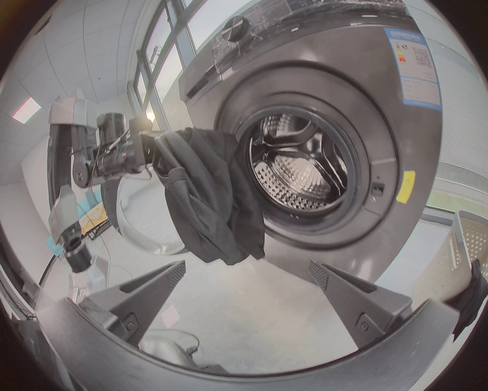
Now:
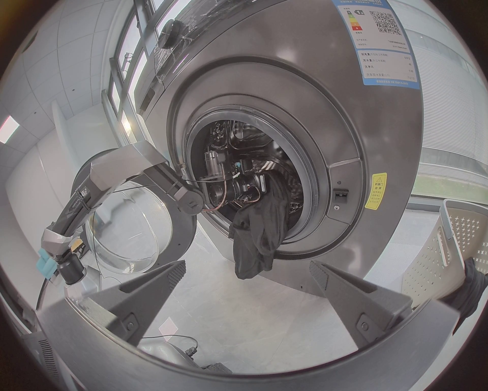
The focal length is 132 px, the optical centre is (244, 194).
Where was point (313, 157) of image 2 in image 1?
[359, 154]
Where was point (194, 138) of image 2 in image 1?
[247, 127]
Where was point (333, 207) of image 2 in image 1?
[370, 199]
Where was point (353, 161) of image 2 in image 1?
[390, 160]
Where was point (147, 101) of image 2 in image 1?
[195, 89]
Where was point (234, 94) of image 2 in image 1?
[297, 93]
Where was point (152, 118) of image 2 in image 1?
[199, 105]
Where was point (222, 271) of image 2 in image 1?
[243, 262]
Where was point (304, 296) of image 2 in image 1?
[322, 292]
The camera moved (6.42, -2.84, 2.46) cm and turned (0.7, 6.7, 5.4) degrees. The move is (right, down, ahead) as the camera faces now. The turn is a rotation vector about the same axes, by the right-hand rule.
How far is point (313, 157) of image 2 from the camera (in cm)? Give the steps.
In image 1: (359, 154)
Lens distortion: too large to triangulate
Estimated depth ≈ 16.0 cm
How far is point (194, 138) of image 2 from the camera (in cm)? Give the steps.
In image 1: (247, 127)
Lens distortion: too large to triangulate
Estimated depth ≈ 25.4 cm
